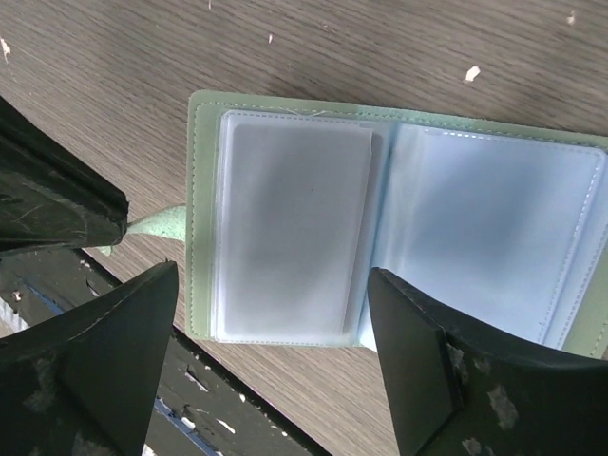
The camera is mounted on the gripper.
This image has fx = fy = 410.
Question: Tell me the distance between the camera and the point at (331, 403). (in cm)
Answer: 20.9 cm

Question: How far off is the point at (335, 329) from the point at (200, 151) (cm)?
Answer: 8.9 cm

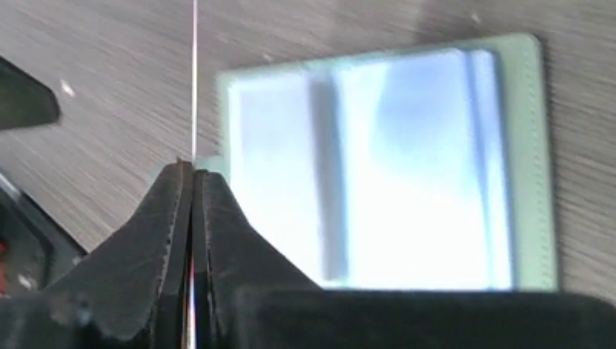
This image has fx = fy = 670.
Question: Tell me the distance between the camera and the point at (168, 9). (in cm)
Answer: 35.7 cm

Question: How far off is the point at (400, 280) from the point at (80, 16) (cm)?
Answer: 28.1 cm

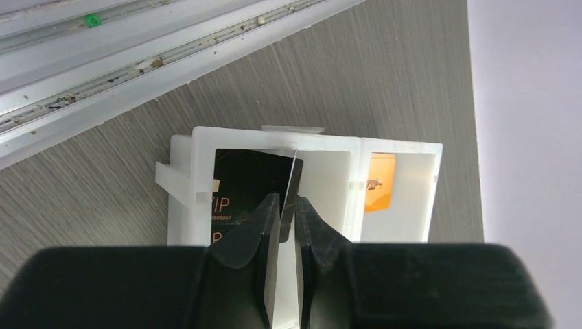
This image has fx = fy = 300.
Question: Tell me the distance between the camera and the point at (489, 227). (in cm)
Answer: 62.2 cm

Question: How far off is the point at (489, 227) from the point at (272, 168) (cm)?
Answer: 60.3 cm

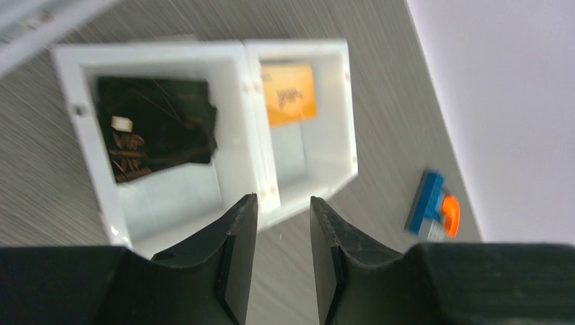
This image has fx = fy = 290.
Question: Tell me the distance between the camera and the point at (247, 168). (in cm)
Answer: 25.2 cm

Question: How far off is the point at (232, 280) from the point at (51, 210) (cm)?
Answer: 22.2 cm

